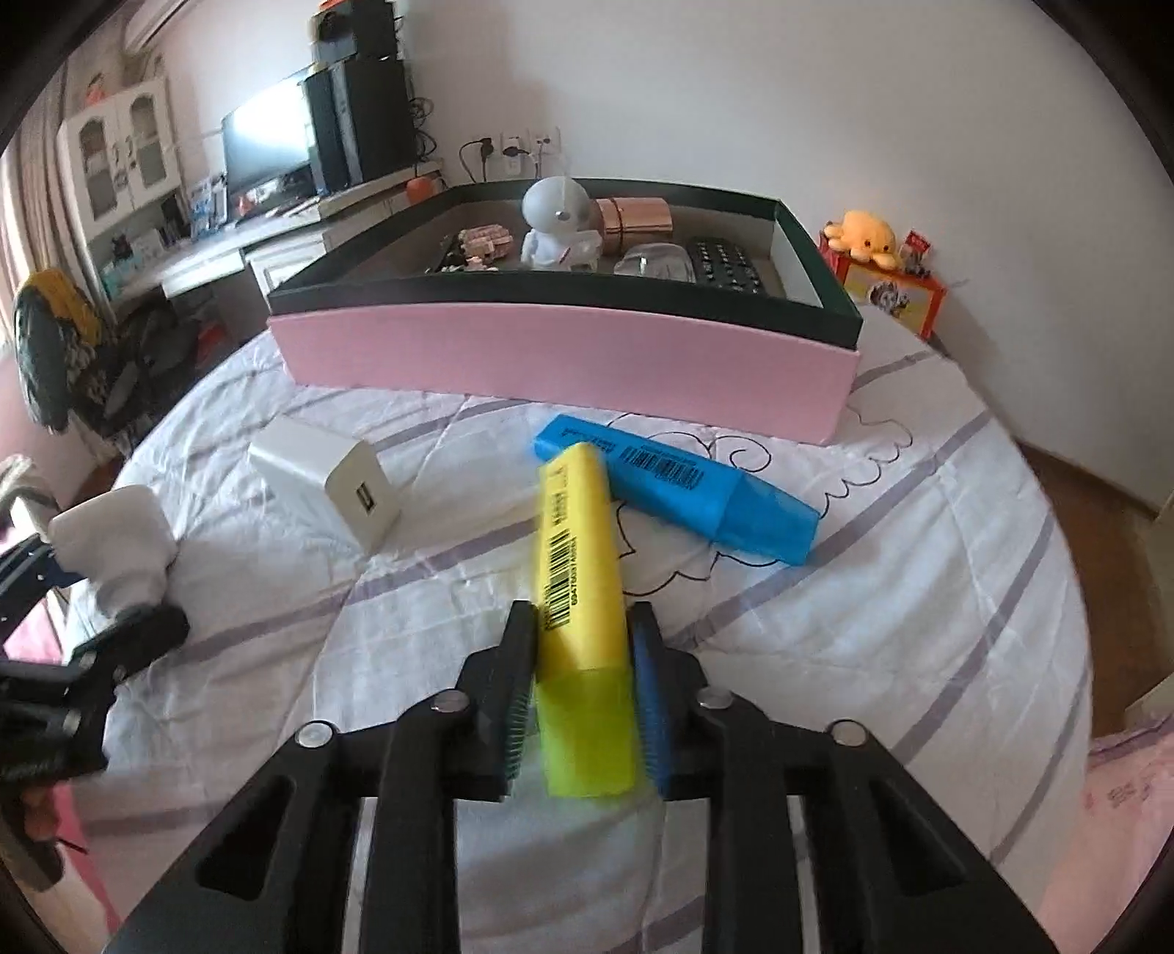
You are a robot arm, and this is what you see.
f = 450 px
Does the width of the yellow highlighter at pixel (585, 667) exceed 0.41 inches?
yes

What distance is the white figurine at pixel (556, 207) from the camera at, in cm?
23.0

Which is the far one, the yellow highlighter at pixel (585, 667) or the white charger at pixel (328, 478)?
white charger

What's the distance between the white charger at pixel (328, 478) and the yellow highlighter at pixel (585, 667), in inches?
3.5

